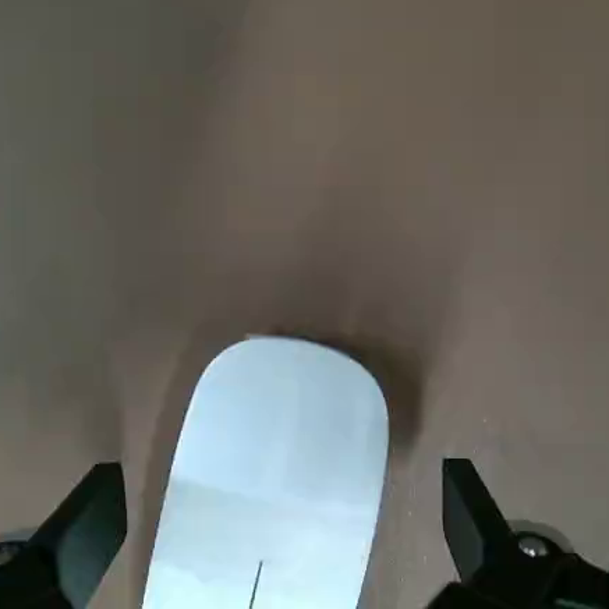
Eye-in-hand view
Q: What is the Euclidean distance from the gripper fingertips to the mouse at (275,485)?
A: 7 mm
